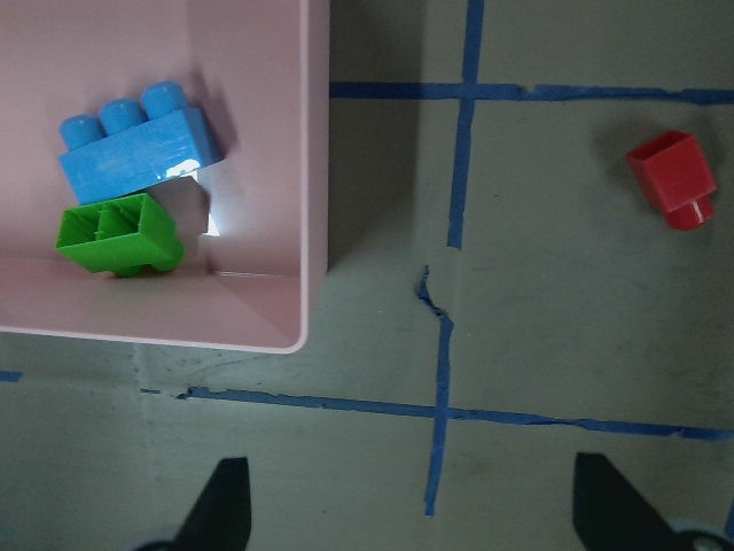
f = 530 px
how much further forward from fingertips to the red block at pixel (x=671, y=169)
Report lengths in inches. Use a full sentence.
Depth-wise, along the approach, the red block at pixel (x=671, y=169) lies in front of the fingers by 6.6 inches.
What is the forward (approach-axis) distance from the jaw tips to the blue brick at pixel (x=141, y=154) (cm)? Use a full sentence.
The blue brick at pixel (x=141, y=154) lies ahead of the gripper tips, along the gripper axis, by 19.6 centimetres.
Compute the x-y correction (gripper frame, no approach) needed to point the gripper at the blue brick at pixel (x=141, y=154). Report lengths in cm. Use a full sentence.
The in-plane displacement from the gripper axis to the blue brick at pixel (x=141, y=154) amounts to 15.9 centimetres left and 11.5 centimetres up.
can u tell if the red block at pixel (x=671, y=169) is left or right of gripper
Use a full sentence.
To grasp the red block at pixel (x=671, y=169), the jaws have to slide right.
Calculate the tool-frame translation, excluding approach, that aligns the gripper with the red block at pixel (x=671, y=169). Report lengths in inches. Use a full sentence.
The sideways and vertical offset from the gripper's axis to the red block at pixel (x=671, y=169) is 6.5 inches right and 4.0 inches up.
